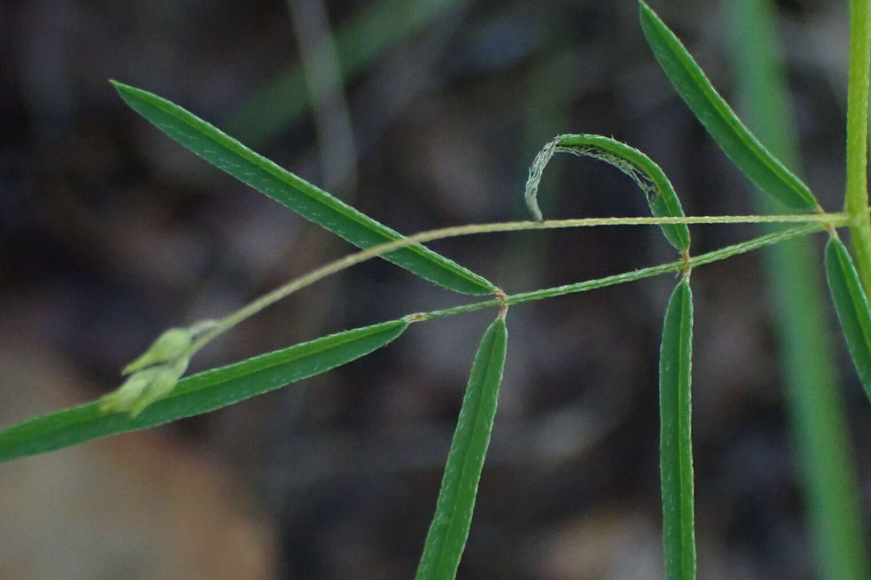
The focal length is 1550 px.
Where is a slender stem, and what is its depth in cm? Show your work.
Pixel: (491, 228)
Endpoints: (195, 340), (838, 213)
Span in the image = sqrt((838 - 195)^2 + (340 - 213)^2) = 655 px
Physical span: about 3.5 cm
Depth = focal length * physical span / span in the image = 1550 * 3.5 / 655 = 8.3 cm
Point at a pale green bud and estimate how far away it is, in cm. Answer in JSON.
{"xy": [144, 388], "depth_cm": 8.4}
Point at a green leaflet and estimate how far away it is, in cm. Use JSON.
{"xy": [188, 394], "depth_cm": 9.2}
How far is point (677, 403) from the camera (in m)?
0.10
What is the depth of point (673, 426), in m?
0.10
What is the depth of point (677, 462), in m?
0.10
